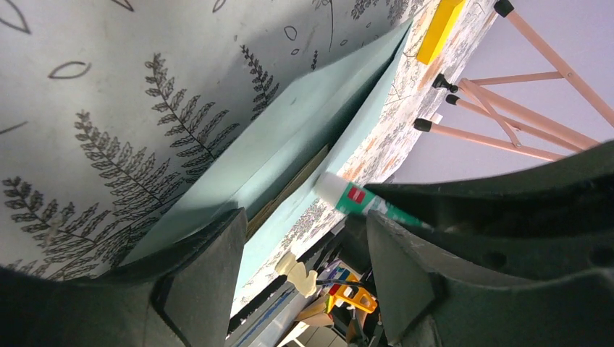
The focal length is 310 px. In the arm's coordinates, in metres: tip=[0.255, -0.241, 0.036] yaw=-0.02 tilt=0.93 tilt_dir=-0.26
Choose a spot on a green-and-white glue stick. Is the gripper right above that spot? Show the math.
Green-and-white glue stick: pixel (346, 195)
Where the gripper would land: (266, 189)
Gap right in the image ≈ 0.031 m
Gap up in the image ≈ -0.020 m
Image right, in the arm's axes = (cos(yaw), sin(yaw)) = (cos(-0.02), sin(-0.02)) = (1.000, -0.020)
Image up, in the arm's axes = (-sin(yaw), cos(yaw)) = (0.020, 1.000)
Move = gap right · image right + gap up · image up = 0.031 · (1.000, -0.020) + (-0.020) · (0.020, 1.000) = (0.031, -0.021) m
New position = tip + move = (0.255, -0.241) + (0.031, -0.021) = (0.286, -0.262) m
Length of the move = √(0.031² + (-0.021)²) = 0.037 m
Lined up (within 0.02 m)? 0.037 ≥ 0.02, so no
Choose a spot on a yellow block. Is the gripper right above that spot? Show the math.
Yellow block: pixel (440, 32)
Where the gripper would land: (266, 189)
Gap right in the image ≈ 0.189 m
Gap up in the image ≈ -0.015 m (measured parallel to the ground, though from here the point appears above the landing spot)
Image right, in the arm's axes = (cos(yaw), sin(yaw)) = (cos(-0.02), sin(-0.02)) = (1.000, -0.020)
Image up, in the arm's axes = (-sin(yaw), cos(yaw)) = (0.020, 1.000)
Move = gap right · image right + gap up · image up = 0.189 · (1.000, -0.020) + (-0.015) · (0.020, 1.000) = (0.189, -0.019) m
New position = tip + move = (0.255, -0.241) + (0.189, -0.019) = (0.444, -0.260) m
Length of the move = √(0.189² + (-0.019)²) = 0.190 m
Lined up (within 0.02 m)? 0.190 ≥ 0.02, so no
